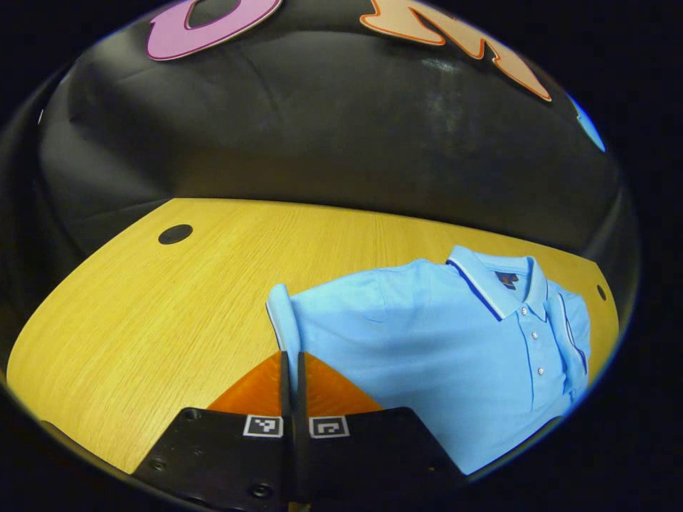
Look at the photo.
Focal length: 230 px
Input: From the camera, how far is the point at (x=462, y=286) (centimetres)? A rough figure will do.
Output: Around 21 cm.
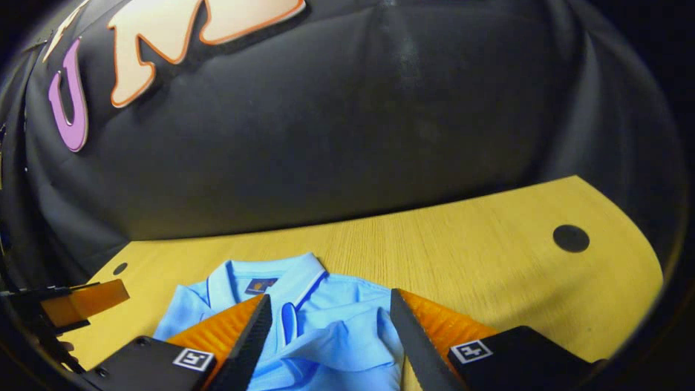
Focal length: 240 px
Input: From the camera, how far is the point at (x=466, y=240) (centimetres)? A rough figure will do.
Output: Around 25 cm.
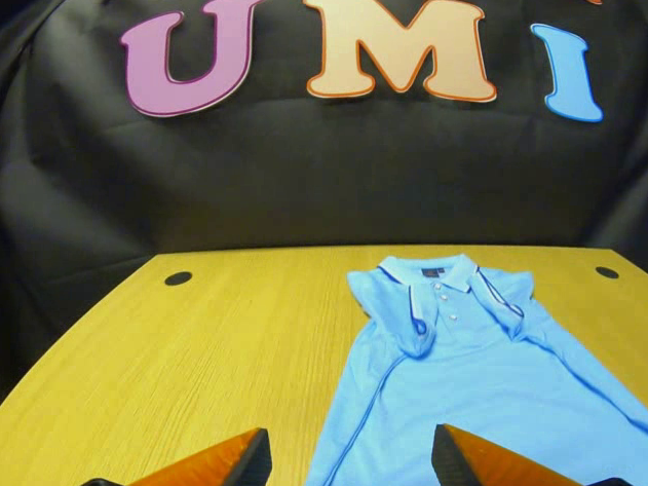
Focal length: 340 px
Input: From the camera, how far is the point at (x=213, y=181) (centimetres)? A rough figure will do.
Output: Around 59 cm.
